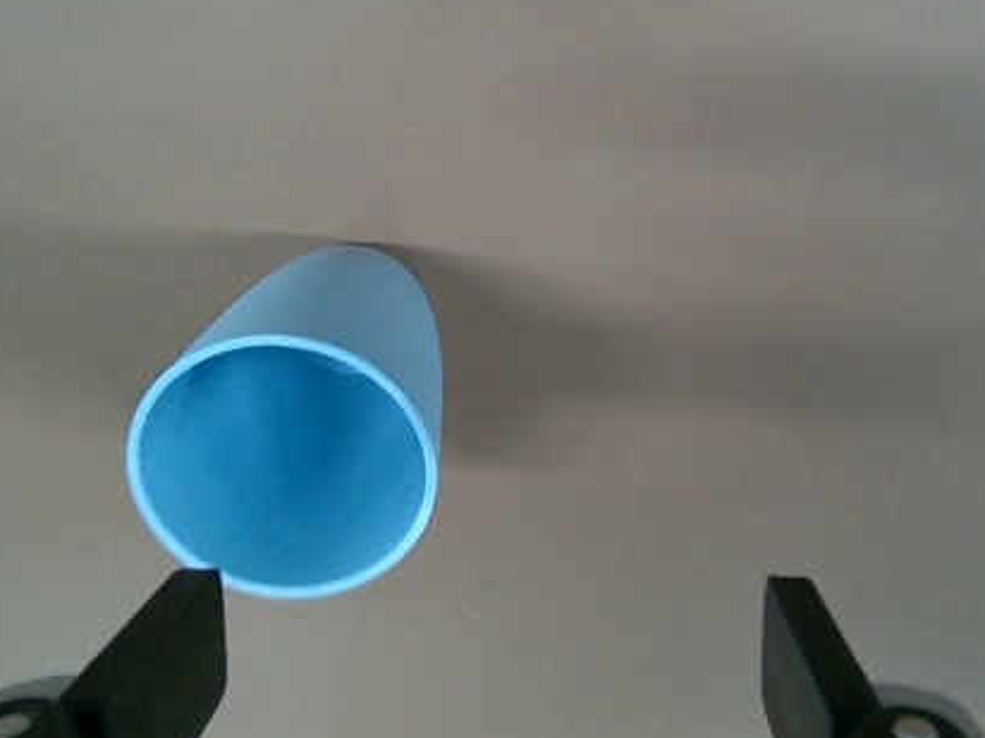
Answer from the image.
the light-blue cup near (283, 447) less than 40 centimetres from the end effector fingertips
yes
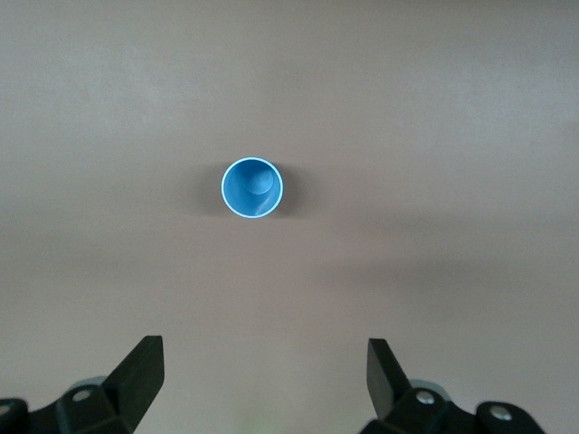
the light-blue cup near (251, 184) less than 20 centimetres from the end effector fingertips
no
